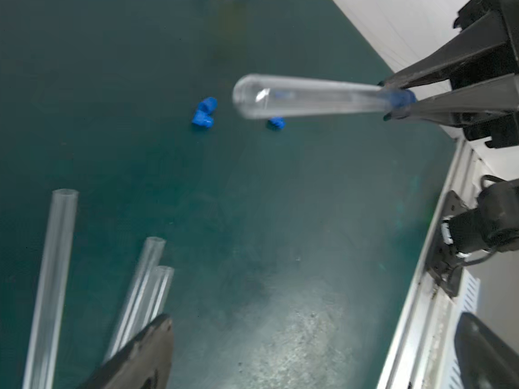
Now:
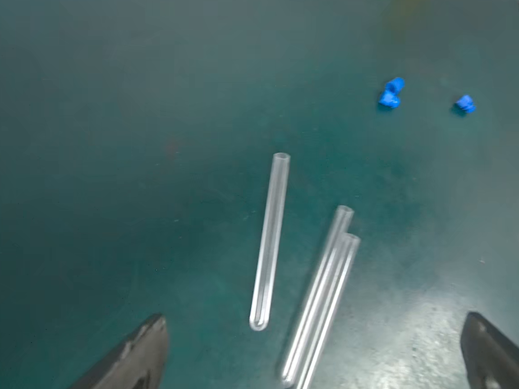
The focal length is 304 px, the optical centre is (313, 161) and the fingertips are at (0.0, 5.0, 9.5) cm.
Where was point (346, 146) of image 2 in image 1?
[155, 172]
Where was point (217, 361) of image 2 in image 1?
out of view
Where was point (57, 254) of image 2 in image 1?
out of view
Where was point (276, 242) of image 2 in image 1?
[60, 298]
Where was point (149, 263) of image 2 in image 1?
out of view
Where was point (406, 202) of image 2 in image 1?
[225, 219]
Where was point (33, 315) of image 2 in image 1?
out of view
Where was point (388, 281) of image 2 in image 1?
[209, 305]
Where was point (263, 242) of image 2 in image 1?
[39, 304]
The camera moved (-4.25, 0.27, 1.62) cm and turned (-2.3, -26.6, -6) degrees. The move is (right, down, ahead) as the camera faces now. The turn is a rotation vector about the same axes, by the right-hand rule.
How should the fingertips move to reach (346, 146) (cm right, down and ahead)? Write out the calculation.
In image 1: (155, 172)
Lens distortion: small
With the camera's turn undone = (155, 172) rotated by (2.3, 26.6, 6) degrees = (309, 151)
Parallax in x = 309 - 346 = -37 px
Pixels from centre = 309 - 313 = -4 px
Depth = (focal length * move right - pixels from centre * move ahead) / parallax = (304 * (-4.25) - (-4) * 1.62) / (-37) = (-1292 - (-6.48)) / (-37) = -1285.52 / (-37) = 34.7 cm
Right of the camera ~ 3.7 cm
Down from the camera ~ -1.5 cm
Offset = (right, down, depth) - fingertips = (3.7, -1.5, 34.7) - (0.0, 5.0, 9.5) = (3.7, -6.5, 25.2) cm
Between the fingers? no
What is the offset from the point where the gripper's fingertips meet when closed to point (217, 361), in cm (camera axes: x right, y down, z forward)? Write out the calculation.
In image 1: out of view, so can't triangulate
Estimated depth ~ 24.6 cm
Right of the camera ~ -7.8 cm
Down from the camera ~ 15.2 cm
Offset = (right, down, depth) - fingertips = (-7.8, 15.2, 24.6) - (0.0, 5.0, 9.5) = (-7.8, 10.2, 15.1) cm
Between the fingers? no
